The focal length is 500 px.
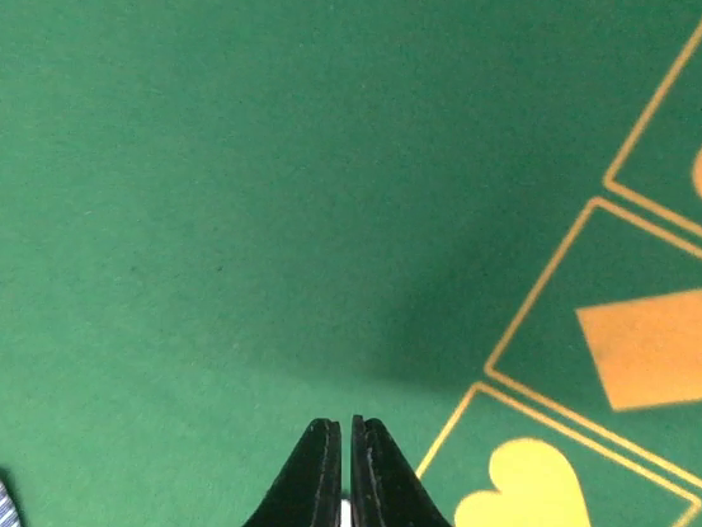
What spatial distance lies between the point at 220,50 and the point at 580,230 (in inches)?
3.25

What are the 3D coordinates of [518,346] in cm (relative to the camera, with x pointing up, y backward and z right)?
(-1.8, -10.7, 3.6)

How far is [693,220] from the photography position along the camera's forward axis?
0.318 ft

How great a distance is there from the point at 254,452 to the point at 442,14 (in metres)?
0.106

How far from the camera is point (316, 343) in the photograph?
0.113 m

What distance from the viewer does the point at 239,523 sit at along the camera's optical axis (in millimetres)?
126

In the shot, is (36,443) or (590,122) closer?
(590,122)

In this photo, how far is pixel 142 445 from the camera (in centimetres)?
12.5

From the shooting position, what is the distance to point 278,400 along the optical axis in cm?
11.7

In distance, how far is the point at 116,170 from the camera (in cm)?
11.1

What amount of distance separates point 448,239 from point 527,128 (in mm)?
26

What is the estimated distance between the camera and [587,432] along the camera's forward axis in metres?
0.108

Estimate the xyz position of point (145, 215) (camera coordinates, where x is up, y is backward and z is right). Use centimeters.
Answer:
(1.1, -11.2, -4.7)

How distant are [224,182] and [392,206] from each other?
0.122 ft

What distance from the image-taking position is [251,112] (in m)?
0.104

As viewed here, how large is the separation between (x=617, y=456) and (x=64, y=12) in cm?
15.5

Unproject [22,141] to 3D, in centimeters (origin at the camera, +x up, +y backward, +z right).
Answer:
(2.8, -11.3, -7.7)

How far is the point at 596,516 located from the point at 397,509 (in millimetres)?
76

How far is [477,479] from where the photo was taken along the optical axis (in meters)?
0.114

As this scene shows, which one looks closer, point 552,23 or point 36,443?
point 552,23

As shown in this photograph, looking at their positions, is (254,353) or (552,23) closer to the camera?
(552,23)
